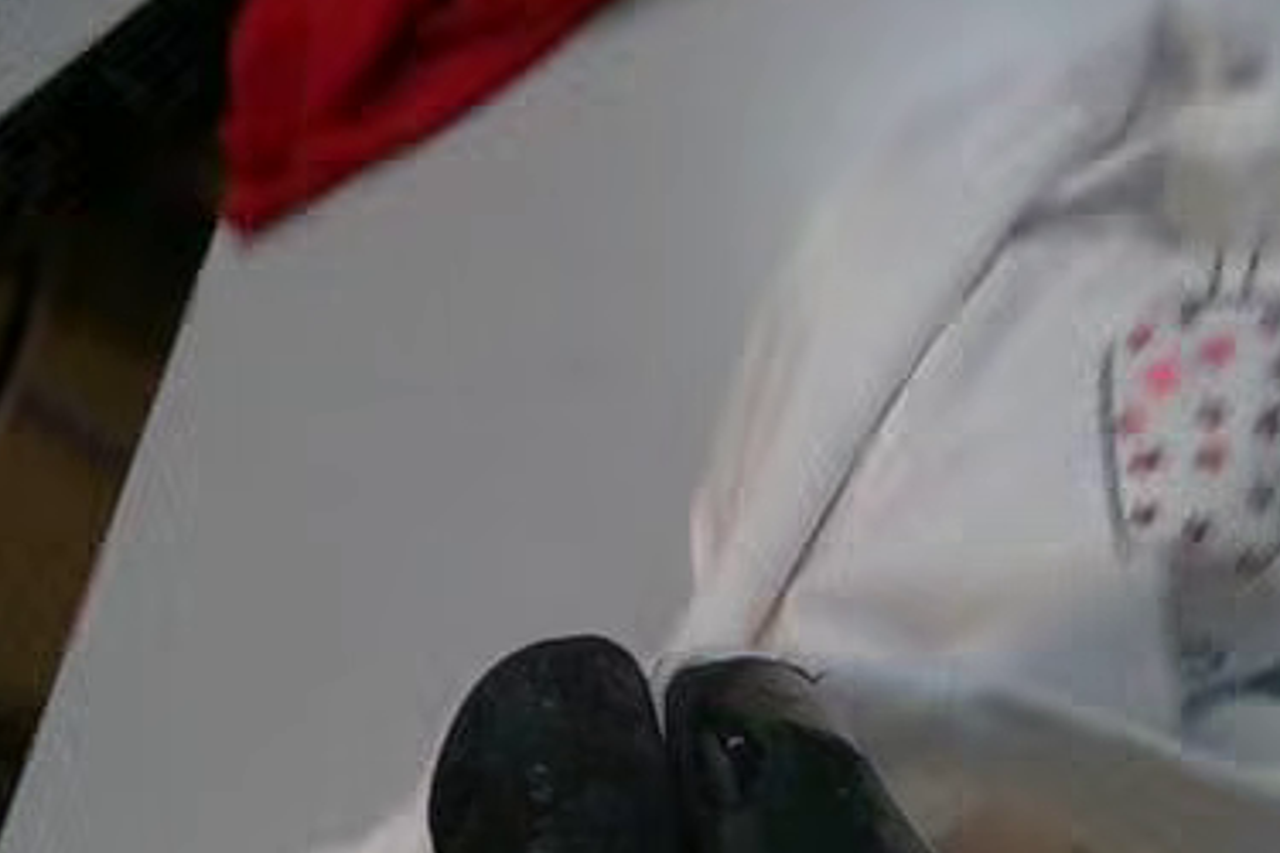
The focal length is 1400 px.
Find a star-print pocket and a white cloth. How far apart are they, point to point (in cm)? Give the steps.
Star-print pocket: at (1213, 377), depth ≈ 23.2 cm
White cloth: at (909, 530), depth ≈ 24.3 cm
Difference in the image plane ≈ 5.4 cm
Depth difference = 24.3 - 23.2 = 1.1 cm
Straight-line distance = √(difference in the image plane² + depth difference²) = √(5.4² + 1.1²) = 5.5 cm
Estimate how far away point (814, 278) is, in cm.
30.7
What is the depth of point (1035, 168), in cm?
28.9
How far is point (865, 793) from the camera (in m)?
0.075
